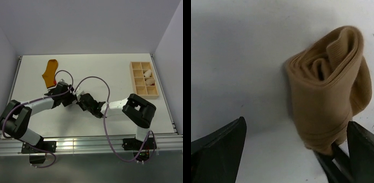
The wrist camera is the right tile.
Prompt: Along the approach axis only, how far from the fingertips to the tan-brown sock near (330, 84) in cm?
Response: 1.3 cm

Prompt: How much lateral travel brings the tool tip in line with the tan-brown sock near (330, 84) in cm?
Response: 2.2 cm right

